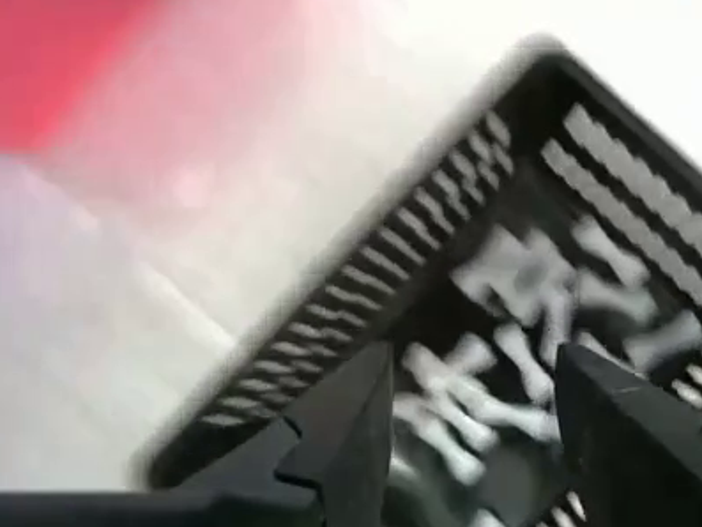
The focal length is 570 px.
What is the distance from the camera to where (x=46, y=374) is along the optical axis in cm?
22.1

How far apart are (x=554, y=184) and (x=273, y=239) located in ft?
0.321

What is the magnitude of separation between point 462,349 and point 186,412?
9.9 cm

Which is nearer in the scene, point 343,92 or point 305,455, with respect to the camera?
point 305,455

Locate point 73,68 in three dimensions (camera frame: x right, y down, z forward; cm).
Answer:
(-9.2, -6.6, 21.1)

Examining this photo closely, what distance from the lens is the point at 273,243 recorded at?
0.681ft

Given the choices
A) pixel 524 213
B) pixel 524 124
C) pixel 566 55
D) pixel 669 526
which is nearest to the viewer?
pixel 669 526

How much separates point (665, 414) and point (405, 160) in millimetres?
143

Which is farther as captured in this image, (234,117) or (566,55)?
(234,117)

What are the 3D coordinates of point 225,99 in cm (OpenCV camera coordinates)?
(-4.3, -5.8, 21.4)

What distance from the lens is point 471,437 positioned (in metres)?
0.184

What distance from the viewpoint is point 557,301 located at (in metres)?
0.181

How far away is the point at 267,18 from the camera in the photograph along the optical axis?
21.3 cm

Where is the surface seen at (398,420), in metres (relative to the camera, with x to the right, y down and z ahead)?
(0.016, 0.052, 0.190)

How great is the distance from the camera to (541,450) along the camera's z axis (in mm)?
180

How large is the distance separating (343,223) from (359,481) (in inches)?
5.28

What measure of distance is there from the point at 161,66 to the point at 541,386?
0.570 ft

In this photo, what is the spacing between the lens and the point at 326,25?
209 mm

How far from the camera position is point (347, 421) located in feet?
0.244

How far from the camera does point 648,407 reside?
7.3 cm

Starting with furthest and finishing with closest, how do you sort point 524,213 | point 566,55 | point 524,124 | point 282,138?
point 282,138, point 524,213, point 524,124, point 566,55

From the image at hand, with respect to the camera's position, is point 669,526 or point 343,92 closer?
point 669,526
